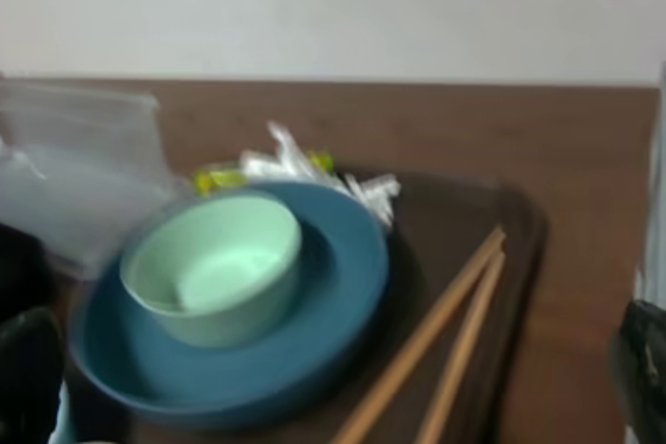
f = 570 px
Query: On which side should I place a label so it sits over the small green bowl at (212, 266), right or left?
Result: Left.
Query: Which side edge, right or left, could the large blue bowl at (196, 387) reach with the shorter sideways trip?
Result: Left.
